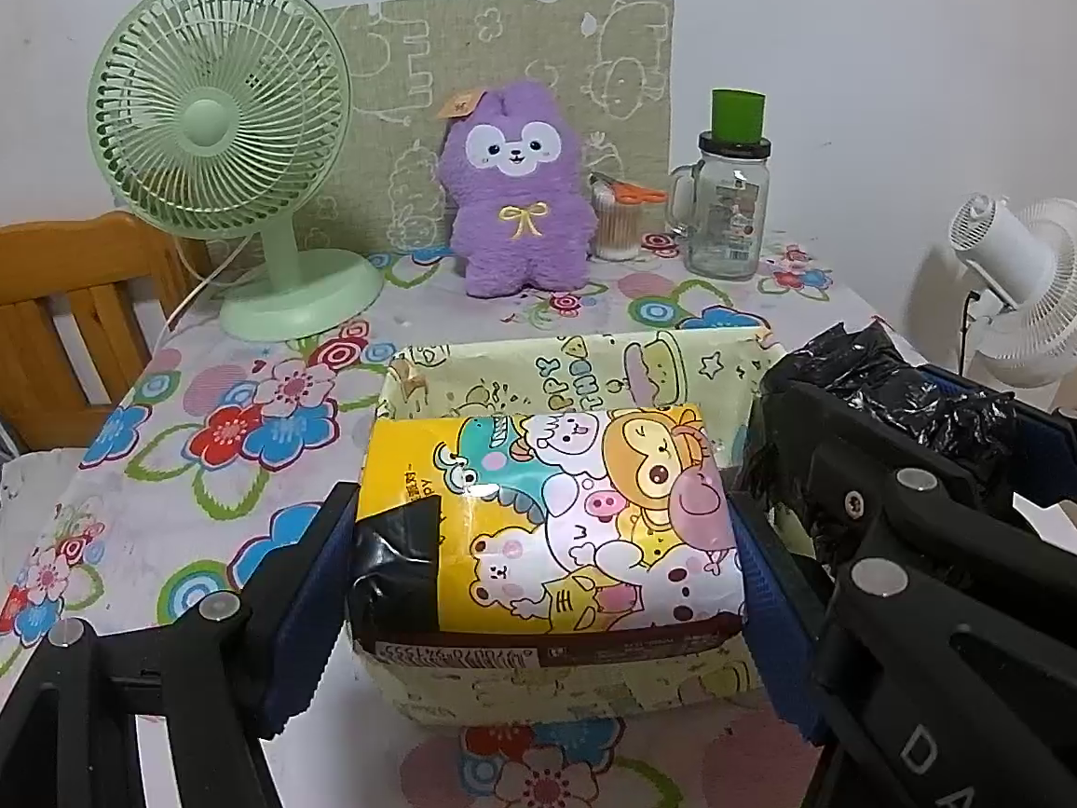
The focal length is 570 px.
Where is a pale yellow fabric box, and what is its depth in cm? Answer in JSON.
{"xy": [579, 363], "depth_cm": 28.0}
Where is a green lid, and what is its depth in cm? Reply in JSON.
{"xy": [738, 116], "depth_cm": 47.7}
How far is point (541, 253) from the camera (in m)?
0.517
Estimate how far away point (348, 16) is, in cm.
50.1
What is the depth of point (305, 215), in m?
0.607
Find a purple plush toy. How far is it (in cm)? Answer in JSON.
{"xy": [519, 191], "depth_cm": 50.7}
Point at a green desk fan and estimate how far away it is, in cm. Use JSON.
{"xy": [221, 140], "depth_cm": 34.2}
